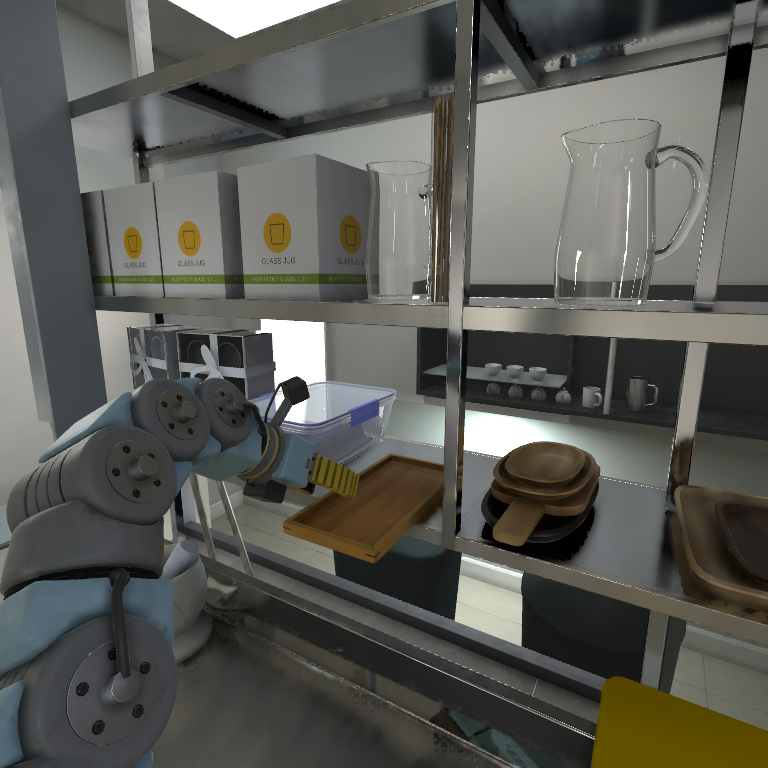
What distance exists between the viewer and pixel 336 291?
677 millimetres

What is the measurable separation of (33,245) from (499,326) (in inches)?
31.48

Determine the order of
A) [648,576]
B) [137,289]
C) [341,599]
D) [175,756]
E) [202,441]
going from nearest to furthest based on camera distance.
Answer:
1. [202,441]
2. [648,576]
3. [175,756]
4. [137,289]
5. [341,599]

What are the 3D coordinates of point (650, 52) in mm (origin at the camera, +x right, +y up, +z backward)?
(359, 447, -632)

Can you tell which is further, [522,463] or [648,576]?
[522,463]

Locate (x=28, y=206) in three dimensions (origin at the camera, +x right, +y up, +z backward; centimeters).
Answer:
(-59.8, 29.9, -78.9)

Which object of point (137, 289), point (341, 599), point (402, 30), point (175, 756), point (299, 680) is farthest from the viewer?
point (341, 599)

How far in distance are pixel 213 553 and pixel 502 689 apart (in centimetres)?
82.9

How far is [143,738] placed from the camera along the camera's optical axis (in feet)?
0.817

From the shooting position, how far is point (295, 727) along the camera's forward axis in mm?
666

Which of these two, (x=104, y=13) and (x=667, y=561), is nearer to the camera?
(x=667, y=561)

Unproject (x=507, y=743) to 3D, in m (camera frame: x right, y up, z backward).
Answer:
(0.161, -0.468, -0.610)

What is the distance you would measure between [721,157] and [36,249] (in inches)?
41.44

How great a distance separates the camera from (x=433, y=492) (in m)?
0.676

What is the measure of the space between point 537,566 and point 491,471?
25.8cm

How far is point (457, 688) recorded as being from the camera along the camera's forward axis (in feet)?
2.082

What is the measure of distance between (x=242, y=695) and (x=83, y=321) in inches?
27.95

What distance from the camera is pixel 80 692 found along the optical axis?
23.6cm

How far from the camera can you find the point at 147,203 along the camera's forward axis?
0.795 metres

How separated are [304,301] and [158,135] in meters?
0.660

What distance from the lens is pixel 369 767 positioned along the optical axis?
24.08 inches

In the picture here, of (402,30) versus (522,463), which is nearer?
(402,30)

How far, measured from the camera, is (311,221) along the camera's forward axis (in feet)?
2.070
